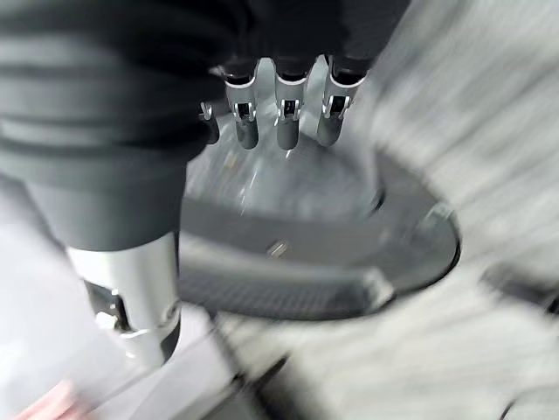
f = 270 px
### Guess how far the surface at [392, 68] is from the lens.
54.7cm

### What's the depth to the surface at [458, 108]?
49.3cm

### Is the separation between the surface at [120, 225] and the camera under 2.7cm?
Nope

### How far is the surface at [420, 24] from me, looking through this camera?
49.9cm

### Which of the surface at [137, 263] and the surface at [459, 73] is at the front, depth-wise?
The surface at [137, 263]

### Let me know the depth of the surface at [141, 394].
107.9cm

